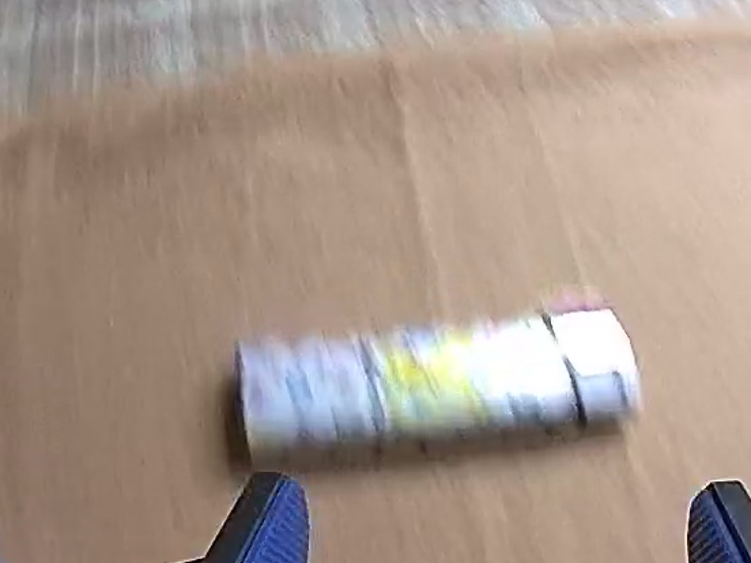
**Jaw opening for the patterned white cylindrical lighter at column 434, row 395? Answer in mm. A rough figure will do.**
27 mm

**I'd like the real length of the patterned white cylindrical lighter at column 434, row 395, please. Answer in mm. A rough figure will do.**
86 mm

